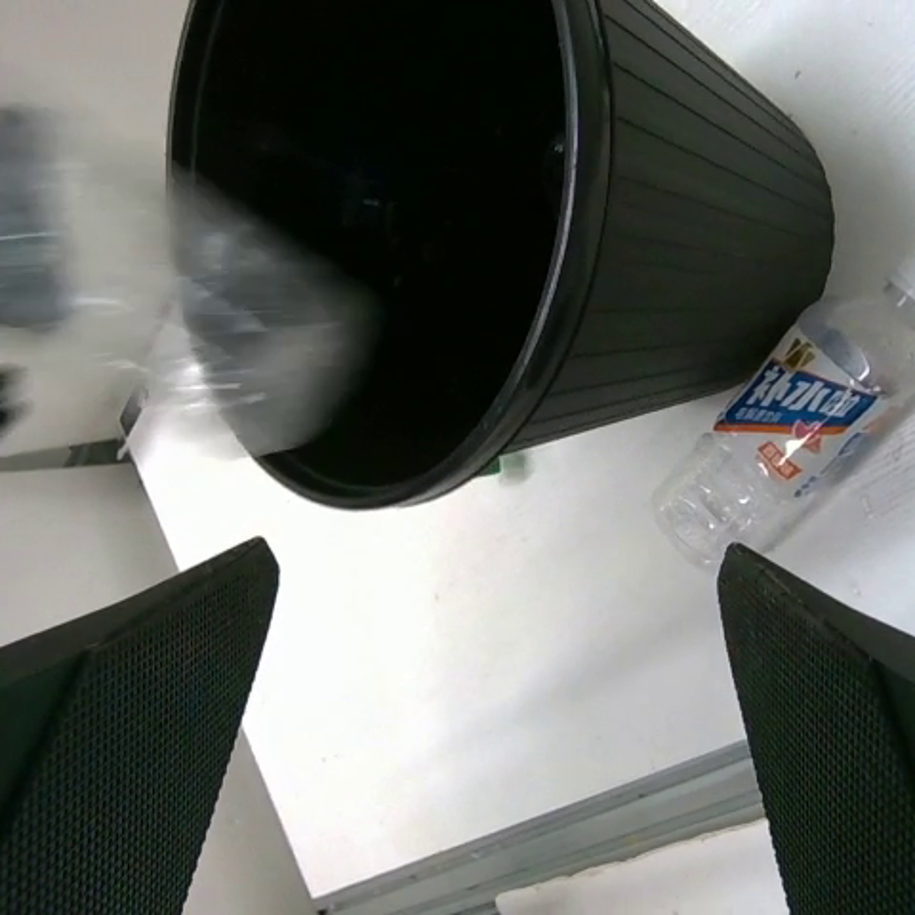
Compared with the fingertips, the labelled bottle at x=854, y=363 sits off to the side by 16.2 cm right.
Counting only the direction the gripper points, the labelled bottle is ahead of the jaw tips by 18.3 cm.
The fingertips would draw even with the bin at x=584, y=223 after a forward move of 10.4 cm.
